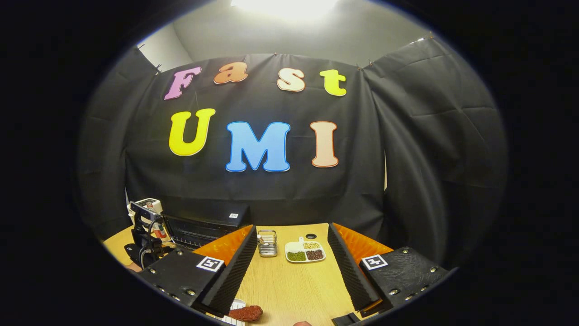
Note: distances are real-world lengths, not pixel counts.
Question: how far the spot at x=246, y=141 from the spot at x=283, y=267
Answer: Approximately 0.671 m.

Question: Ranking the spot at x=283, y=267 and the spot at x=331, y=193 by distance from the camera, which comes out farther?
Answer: The spot at x=331, y=193.

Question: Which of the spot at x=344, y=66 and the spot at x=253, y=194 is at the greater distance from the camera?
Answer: The spot at x=344, y=66.

